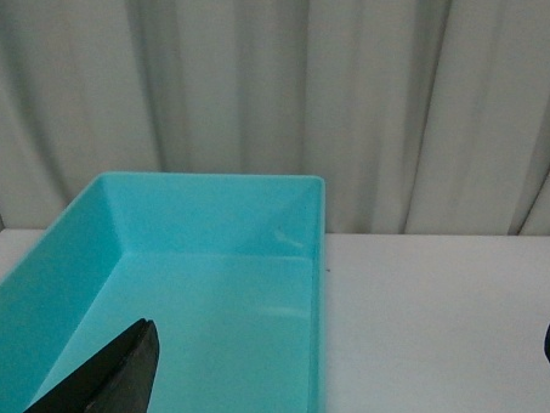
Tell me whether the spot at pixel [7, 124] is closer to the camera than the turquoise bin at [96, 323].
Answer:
no
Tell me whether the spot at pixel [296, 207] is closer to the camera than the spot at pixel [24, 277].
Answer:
no
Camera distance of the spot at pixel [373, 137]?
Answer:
53.1 cm
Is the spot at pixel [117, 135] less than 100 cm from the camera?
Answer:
yes
